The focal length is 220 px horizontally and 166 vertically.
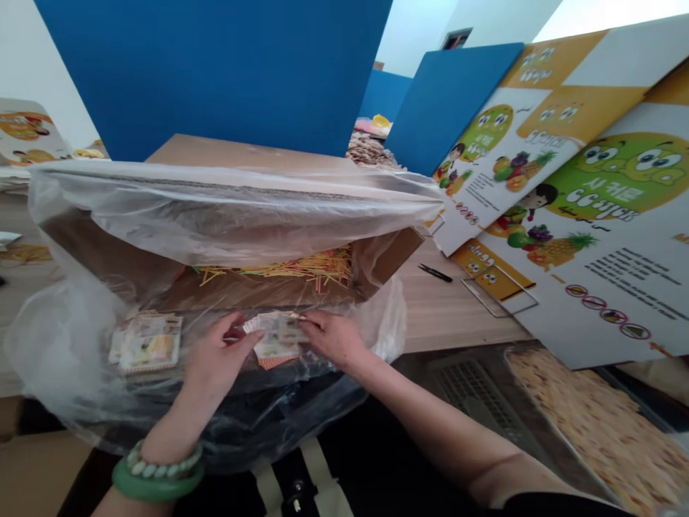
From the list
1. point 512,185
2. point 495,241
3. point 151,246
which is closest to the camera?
point 151,246

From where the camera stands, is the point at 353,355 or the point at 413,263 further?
the point at 413,263

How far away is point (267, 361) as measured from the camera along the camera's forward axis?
35.0cm

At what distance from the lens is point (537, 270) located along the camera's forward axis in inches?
22.19

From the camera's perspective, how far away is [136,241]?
0.16 metres

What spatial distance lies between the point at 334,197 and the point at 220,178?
0.12m

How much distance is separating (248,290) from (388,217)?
323mm

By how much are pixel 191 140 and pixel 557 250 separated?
2.698 ft

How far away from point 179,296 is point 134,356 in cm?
12.9

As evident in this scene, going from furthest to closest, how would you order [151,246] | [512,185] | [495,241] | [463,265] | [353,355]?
[463,265] → [495,241] → [512,185] → [353,355] → [151,246]

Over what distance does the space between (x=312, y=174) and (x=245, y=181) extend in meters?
0.07

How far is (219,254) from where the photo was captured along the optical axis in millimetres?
189

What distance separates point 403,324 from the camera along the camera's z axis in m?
0.43

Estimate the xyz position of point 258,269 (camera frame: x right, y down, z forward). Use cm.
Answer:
(-19.5, 3.2, 49.0)

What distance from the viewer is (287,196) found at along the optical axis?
0.21 metres

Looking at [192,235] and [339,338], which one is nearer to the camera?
[192,235]

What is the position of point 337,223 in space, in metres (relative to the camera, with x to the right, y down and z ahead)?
(-0.007, -0.043, 0.210)

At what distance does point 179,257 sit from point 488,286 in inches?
28.78

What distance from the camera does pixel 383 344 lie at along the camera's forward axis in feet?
1.29

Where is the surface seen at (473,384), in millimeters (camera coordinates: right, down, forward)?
(482, 631, 897)

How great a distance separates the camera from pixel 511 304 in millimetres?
622

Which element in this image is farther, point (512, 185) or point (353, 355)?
point (512, 185)

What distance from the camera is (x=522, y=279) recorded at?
588 millimetres
